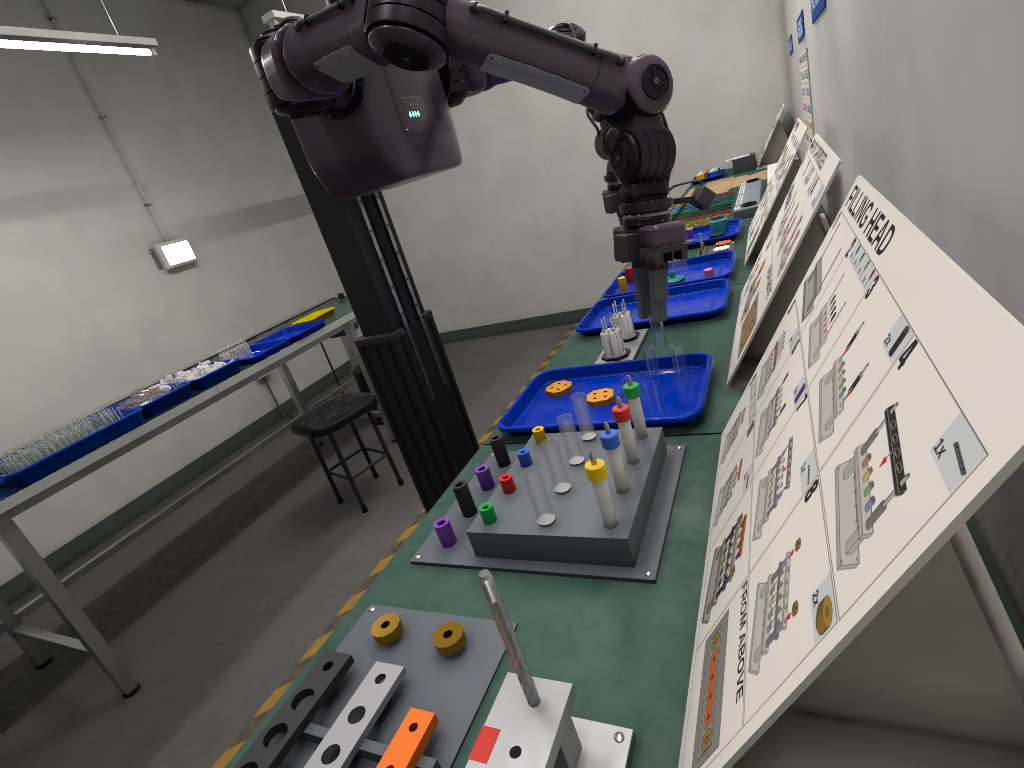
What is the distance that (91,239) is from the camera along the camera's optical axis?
299.4 centimetres

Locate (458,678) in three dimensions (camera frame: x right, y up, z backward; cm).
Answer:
(-4.3, -23.8, -43.5)

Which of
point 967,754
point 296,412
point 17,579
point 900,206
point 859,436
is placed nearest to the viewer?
point 859,436

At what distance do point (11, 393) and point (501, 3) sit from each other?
134.58 inches

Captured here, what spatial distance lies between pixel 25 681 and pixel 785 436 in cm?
273.4

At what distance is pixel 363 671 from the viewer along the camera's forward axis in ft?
1.544

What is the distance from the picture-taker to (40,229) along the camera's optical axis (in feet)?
9.162

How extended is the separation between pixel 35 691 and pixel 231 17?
14.065 ft

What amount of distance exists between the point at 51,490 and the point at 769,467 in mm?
1986

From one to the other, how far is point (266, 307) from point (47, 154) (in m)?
1.441

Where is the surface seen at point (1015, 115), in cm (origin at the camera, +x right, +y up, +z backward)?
(26.7, 14.3, -28.5)

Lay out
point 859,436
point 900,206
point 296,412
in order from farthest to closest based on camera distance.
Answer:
1. point 296,412
2. point 900,206
3. point 859,436

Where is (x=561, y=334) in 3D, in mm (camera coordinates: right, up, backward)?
(357, 357, -3878)

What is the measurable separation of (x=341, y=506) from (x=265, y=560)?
37.9cm

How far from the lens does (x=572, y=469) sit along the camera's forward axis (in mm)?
604

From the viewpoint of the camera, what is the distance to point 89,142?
303.1 centimetres

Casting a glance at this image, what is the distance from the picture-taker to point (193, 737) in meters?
1.499

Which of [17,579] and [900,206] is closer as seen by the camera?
[900,206]

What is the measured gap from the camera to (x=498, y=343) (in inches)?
162.70

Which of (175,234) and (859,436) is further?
(175,234)

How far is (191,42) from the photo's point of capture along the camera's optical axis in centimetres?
362.9

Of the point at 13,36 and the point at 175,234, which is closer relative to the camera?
the point at 13,36

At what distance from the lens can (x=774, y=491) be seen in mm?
355
